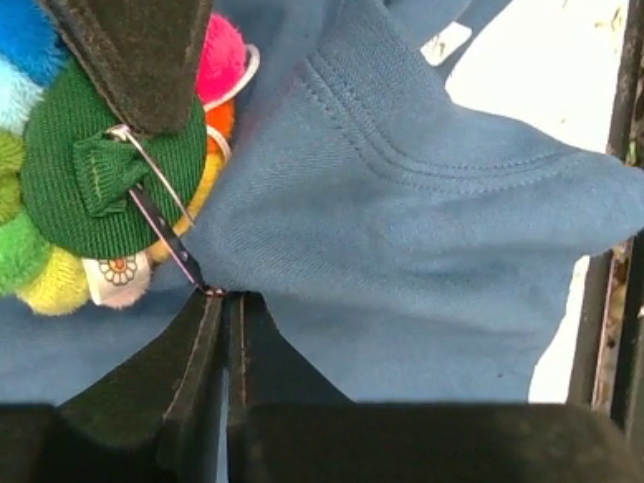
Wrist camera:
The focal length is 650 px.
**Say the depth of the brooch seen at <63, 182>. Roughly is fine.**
11 cm

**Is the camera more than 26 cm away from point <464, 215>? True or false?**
False

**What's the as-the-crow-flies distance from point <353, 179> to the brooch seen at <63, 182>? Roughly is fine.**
7 cm

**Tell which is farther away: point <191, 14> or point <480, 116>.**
Point <480, 116>

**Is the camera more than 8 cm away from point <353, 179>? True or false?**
True

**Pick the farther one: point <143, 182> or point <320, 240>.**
Point <320, 240>

